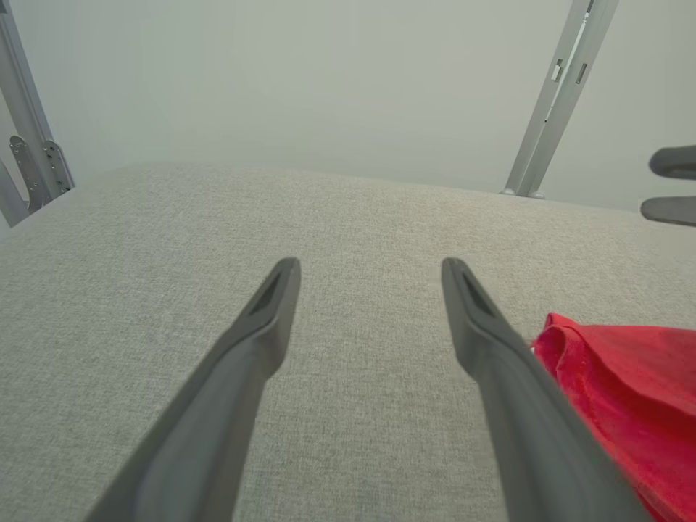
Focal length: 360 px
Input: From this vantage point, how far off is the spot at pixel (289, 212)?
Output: 340 mm
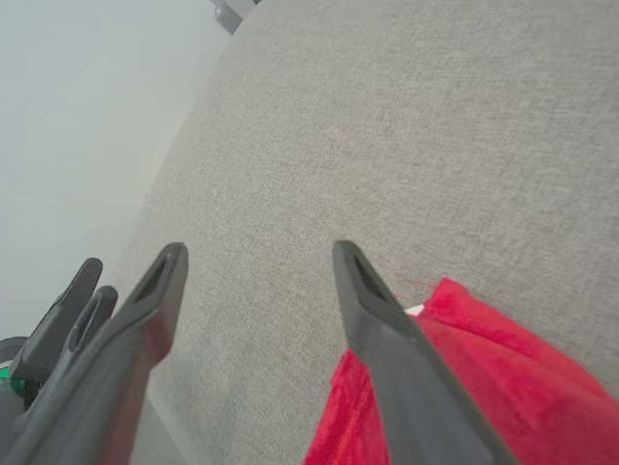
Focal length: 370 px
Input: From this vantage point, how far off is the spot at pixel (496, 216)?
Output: 198 mm
